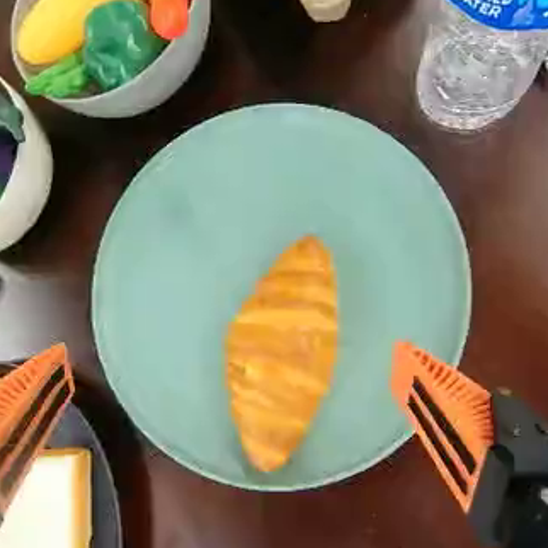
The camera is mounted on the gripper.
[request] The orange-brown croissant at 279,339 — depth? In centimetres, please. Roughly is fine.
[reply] 23 centimetres
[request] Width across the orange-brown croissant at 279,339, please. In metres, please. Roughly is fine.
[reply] 0.06 metres
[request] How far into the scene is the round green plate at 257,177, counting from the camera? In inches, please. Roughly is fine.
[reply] 12 inches
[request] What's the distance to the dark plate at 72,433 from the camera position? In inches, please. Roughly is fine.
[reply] 12 inches
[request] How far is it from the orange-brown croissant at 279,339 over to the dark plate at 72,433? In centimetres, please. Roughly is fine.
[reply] 18 centimetres
